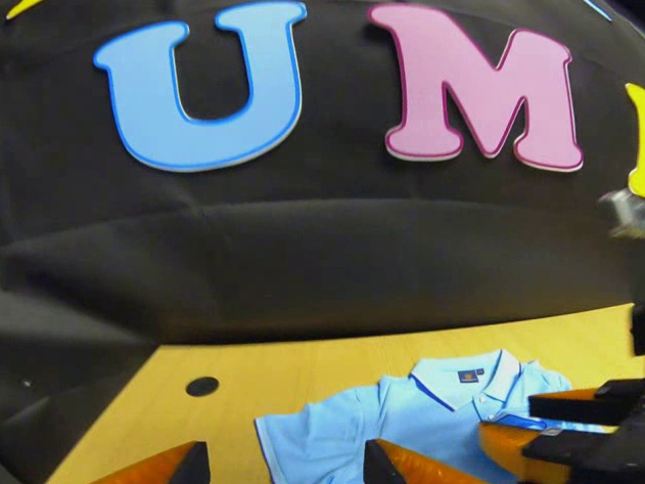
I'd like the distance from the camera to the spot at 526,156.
40.6 cm.
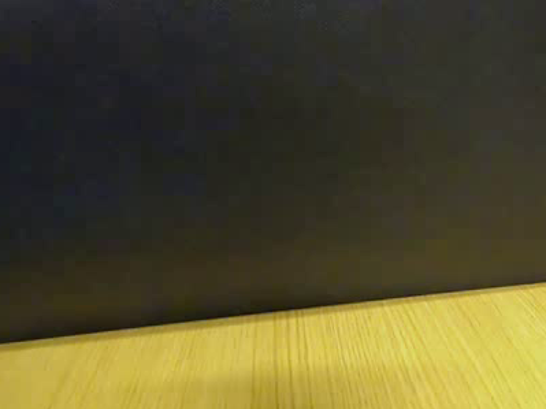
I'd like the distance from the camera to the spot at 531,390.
16.2 cm.
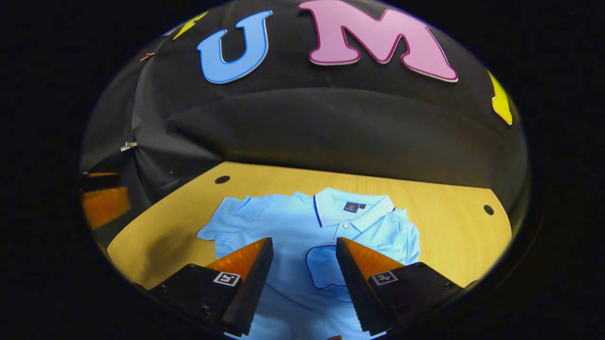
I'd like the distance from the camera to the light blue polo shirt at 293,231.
24.0 cm.
